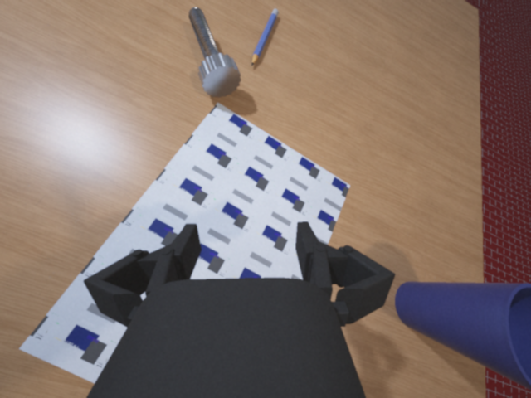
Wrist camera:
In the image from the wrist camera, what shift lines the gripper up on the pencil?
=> right by 17 millimetres; up by 171 millimetres
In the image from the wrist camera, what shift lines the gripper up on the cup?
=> right by 187 millimetres; down by 82 millimetres
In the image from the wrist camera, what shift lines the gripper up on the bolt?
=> left by 39 millimetres; up by 118 millimetres
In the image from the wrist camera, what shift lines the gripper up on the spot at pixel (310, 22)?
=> right by 97 millimetres; up by 205 millimetres
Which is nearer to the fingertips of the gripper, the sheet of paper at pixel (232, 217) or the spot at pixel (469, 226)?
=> the sheet of paper
